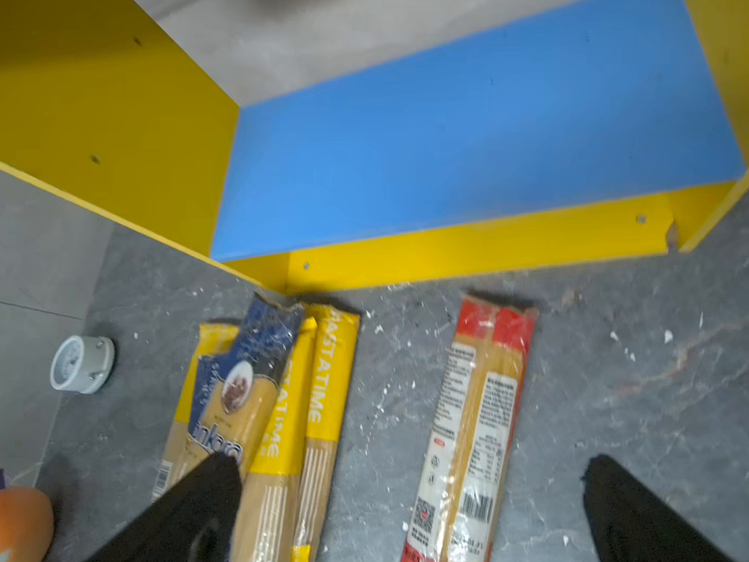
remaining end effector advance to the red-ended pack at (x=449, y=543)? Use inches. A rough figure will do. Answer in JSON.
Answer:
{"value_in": 5}
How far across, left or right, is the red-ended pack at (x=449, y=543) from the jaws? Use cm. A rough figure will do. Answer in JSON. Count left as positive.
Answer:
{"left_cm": -4}
